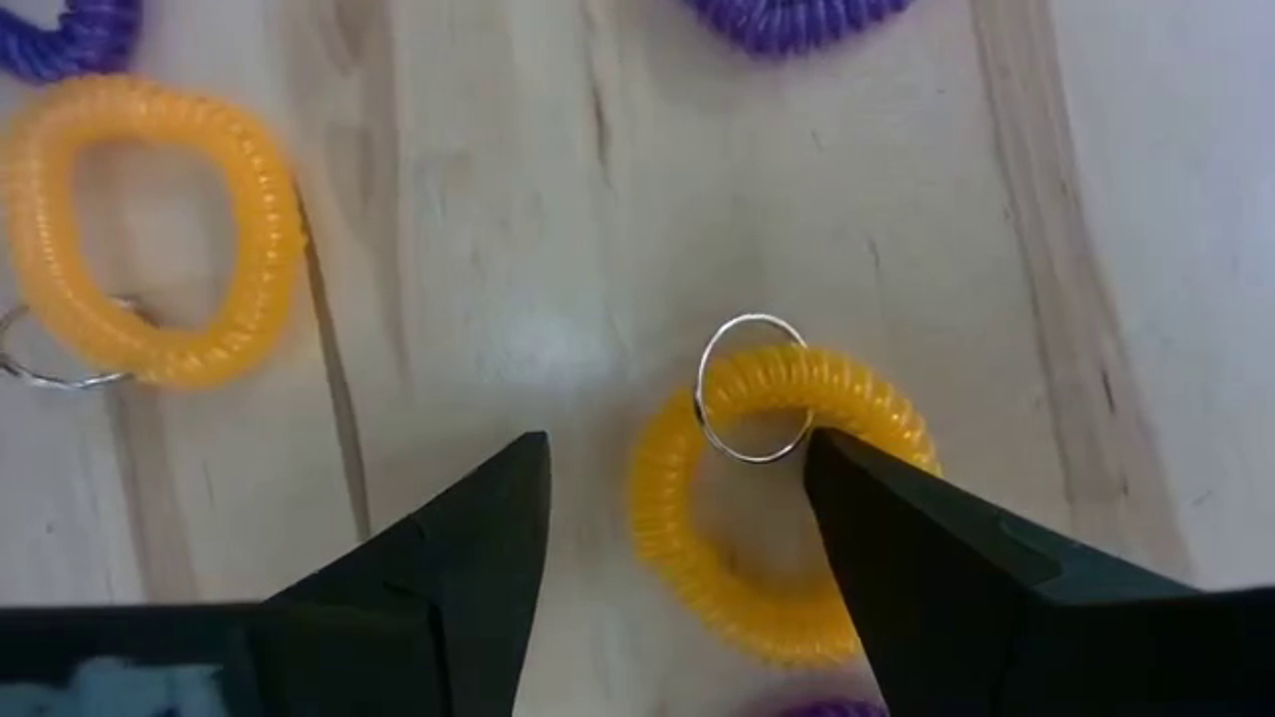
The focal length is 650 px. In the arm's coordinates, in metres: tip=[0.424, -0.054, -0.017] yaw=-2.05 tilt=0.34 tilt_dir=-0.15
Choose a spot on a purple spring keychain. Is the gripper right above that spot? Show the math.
Purple spring keychain: pixel (46, 56)
Where the gripper would land: (696, 463)
Gap right in the image ≈ -0.102 m
Gap up in the image ≈ 0.066 m
Image right, in the arm's axes = (cos(yaw), sin(yaw)) = (cos(-2.05), sin(-2.05)) = (-0.461, -0.887)
Image up, in the arm's axes = (-sin(yaw), cos(yaw)) = (0.887, -0.461)
Move = gap right · image right + gap up · image up = -0.102 · (-0.461, -0.887) + 0.066 · (0.887, -0.461) = (0.106, 0.060) m
Target = tip + move = (0.424, -0.054) + (0.106, 0.060) = (0.530, 0.006) m
Distance to move = √(0.106² + 0.060²) = 0.122 m
Lined up (within 0.02 m)? 0.122 ≥ 0.02, so no
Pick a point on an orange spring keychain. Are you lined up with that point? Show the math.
Orange spring keychain: pixel (100, 108)
Where the gripper would land: (696, 463)
Gap right in the image ≈ -0.093 m
Gap up in the image ≈ 0.058 m
Image right, in the arm's axes = (cos(yaw), sin(yaw)) = (cos(-2.05), sin(-2.05)) = (-0.461, -0.887)
Image up, in the arm's axes = (-sin(yaw), cos(yaw)) = (0.887, -0.461)
Move = gap right · image right + gap up · image up = -0.093 · (-0.461, -0.887) + 0.058 · (0.887, -0.461) = (0.094, 0.056) m
Target = tip + move = (0.424, -0.054) + (0.094, 0.056) = (0.518, 0.002) m
Distance to move = √(0.094² + 0.056²) = 0.109 m
Lined up (within 0.02 m)? 0.109 ≥ 0.02, so no
